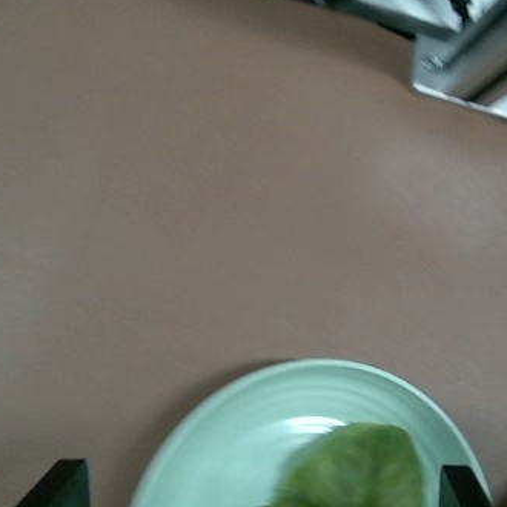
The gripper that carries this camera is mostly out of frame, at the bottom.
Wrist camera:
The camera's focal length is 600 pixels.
end effector tip to the green plate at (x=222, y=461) distance (cm)	15
